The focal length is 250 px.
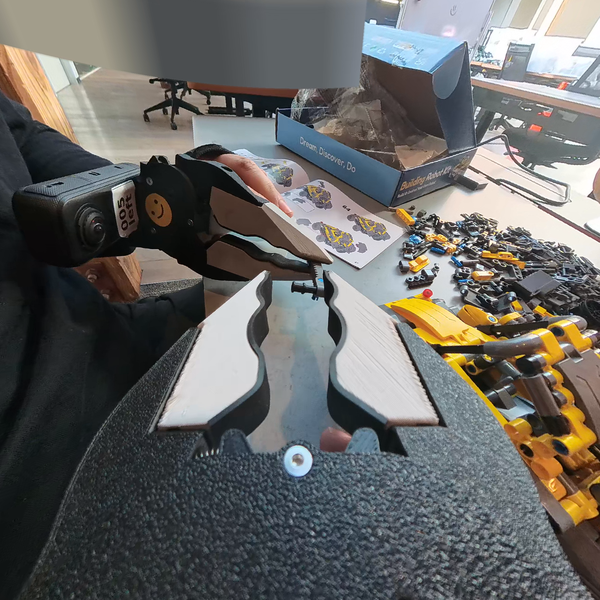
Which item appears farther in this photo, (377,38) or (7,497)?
(377,38)

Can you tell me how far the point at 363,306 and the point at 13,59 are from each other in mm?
955

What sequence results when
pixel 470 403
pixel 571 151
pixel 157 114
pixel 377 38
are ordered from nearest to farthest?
pixel 470 403, pixel 377 38, pixel 571 151, pixel 157 114

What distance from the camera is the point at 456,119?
367 mm

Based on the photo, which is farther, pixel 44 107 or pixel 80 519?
pixel 44 107

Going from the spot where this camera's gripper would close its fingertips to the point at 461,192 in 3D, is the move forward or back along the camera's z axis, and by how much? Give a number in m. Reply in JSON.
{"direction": "forward", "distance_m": 0.318}

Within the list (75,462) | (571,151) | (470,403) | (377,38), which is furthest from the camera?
(571,151)

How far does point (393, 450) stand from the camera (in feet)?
0.20

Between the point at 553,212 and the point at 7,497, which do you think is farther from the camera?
the point at 553,212

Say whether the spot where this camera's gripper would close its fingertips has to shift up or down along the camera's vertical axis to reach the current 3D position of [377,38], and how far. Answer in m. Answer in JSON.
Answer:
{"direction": "up", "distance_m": 0.334}

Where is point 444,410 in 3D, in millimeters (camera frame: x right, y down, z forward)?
(38, 29, 66)

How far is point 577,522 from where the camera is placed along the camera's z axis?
10.4cm

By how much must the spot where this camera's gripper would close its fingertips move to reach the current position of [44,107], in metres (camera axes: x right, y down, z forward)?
(-0.654, -0.480, 0.492)

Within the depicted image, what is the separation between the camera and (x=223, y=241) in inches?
7.90

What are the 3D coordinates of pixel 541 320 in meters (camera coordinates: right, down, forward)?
(0.241, 0.020, 0.251)

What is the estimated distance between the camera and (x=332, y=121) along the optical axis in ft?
1.47

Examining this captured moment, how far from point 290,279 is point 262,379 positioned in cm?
13.0

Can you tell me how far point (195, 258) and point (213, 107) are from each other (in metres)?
3.94

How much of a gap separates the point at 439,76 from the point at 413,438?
394 millimetres

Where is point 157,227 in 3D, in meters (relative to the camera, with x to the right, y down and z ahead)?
(-0.118, -0.060, 0.209)

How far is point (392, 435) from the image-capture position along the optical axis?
0.204 ft

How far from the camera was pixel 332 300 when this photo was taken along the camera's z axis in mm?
111

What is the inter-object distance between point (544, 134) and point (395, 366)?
2.57m

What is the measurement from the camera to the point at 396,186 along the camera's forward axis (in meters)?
0.37

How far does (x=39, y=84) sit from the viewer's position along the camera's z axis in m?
0.64

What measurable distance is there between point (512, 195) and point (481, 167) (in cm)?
15.2

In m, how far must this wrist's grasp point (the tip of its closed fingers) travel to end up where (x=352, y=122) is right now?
0.43
